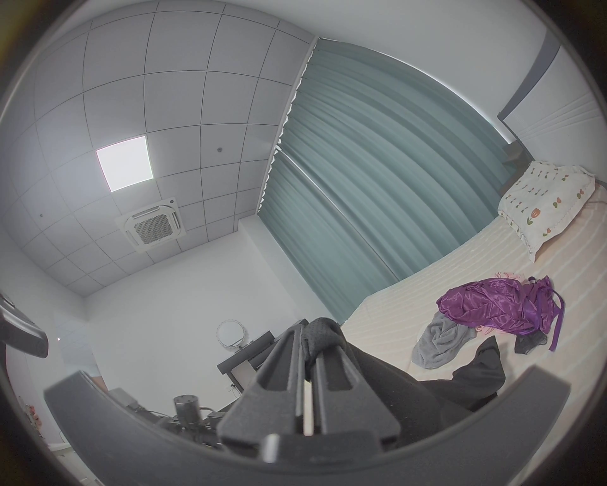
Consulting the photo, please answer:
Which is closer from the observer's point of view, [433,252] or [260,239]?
[433,252]

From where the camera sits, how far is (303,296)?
298.4 cm

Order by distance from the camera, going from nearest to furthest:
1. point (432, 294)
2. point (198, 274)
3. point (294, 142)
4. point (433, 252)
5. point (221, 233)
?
point (432, 294) < point (433, 252) < point (294, 142) < point (198, 274) < point (221, 233)

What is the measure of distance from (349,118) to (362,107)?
0.590 feet

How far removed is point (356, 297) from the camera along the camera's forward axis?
2.328 m

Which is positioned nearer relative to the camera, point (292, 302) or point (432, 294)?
point (432, 294)

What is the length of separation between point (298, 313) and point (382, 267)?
177.2 cm

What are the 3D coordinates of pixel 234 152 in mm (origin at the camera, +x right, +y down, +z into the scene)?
(-957, -1268, 2000)

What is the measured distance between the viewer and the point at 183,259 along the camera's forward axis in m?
2.800

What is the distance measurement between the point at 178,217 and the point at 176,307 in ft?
5.150

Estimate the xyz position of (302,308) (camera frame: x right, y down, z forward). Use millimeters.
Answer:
(-7, 1184, 2855)

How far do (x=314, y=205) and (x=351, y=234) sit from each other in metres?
0.678

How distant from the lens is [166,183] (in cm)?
164.3

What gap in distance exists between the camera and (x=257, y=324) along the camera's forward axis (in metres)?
2.725

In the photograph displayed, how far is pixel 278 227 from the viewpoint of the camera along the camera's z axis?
124.44 inches

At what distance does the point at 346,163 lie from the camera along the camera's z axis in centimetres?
168.2

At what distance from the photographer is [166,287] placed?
95.24 inches

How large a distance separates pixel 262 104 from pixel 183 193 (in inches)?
63.17

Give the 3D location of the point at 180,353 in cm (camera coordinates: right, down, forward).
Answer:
(-201.1, 181.7, 197.8)

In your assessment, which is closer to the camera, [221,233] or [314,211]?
[314,211]

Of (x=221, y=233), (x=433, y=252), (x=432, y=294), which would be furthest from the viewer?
(x=221, y=233)

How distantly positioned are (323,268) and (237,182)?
2.008 metres

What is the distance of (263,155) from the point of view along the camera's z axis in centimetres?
238.9
